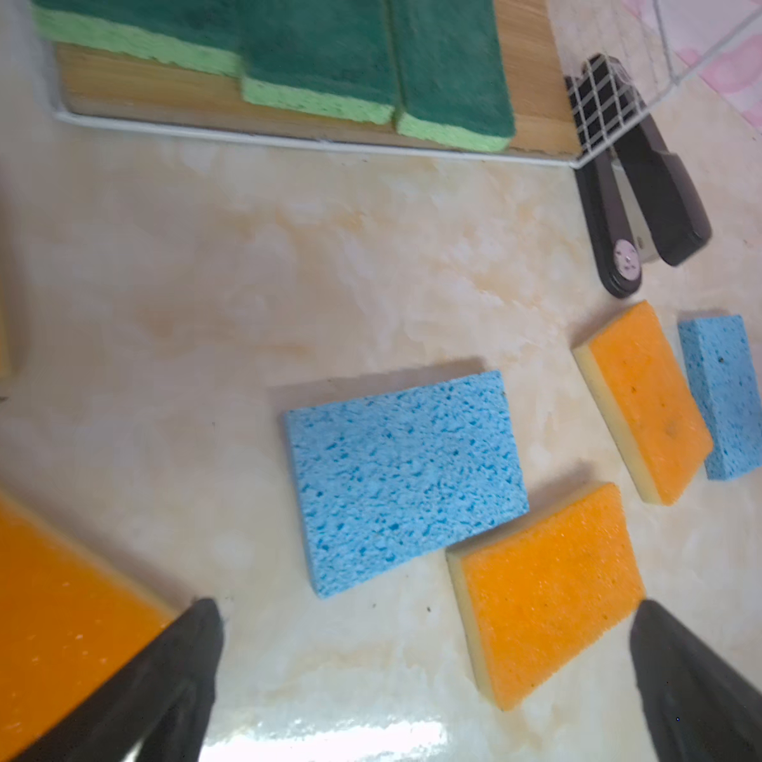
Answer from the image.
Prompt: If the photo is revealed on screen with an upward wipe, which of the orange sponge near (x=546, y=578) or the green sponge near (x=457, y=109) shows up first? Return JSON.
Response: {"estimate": "the orange sponge"}

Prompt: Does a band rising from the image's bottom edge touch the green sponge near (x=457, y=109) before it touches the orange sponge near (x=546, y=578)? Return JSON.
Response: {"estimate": "no"}

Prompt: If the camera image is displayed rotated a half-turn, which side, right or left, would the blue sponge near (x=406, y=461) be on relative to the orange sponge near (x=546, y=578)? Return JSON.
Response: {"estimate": "right"}

